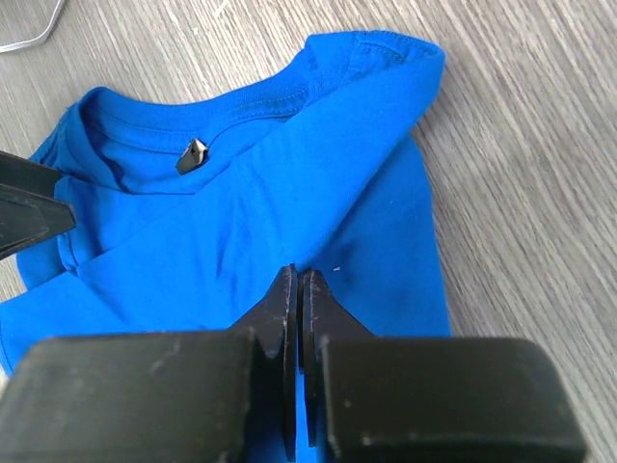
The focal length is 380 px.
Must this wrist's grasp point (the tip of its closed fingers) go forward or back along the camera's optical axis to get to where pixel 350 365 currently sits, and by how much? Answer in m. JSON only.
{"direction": "back", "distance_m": 0.117}

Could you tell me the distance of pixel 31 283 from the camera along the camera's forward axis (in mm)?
217

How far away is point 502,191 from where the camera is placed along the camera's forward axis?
0.483 ft

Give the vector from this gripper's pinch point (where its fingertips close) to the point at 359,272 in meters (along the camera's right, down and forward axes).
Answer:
(0.023, -0.001, 0.007)

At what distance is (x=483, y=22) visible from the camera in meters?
0.146

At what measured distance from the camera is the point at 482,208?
0.150 m

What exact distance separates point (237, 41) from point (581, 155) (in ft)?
0.514

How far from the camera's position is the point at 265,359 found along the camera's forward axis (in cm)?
4.2

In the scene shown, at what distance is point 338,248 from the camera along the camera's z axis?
0.157 meters

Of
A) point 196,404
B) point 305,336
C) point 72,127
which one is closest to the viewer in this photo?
point 196,404

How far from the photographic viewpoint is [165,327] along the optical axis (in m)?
0.199

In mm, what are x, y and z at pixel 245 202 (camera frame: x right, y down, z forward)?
(-30, -13, 175)

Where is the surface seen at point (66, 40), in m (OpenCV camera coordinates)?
(-0.145, -0.113, 0.222)

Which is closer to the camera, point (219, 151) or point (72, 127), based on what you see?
point (219, 151)

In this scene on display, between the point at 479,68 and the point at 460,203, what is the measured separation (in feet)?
0.175

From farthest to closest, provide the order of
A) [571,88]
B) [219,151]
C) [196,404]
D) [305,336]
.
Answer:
[219,151] > [571,88] > [305,336] > [196,404]

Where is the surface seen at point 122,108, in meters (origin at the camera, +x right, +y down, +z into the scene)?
(-0.102, -0.067, 0.205)

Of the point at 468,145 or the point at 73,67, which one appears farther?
the point at 73,67

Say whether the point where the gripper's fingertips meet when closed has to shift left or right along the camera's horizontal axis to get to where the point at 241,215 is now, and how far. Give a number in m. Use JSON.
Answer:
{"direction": "left", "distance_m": 0.029}

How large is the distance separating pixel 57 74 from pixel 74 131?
0.171 feet

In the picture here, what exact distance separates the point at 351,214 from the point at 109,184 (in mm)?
139

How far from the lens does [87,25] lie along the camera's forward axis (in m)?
0.216

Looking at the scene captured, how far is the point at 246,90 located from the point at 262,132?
0.024 m

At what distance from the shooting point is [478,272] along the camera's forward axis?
0.152m

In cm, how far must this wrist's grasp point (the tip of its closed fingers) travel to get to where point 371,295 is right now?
3.0

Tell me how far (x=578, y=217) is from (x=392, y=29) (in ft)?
0.343

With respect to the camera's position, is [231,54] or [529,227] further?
[231,54]
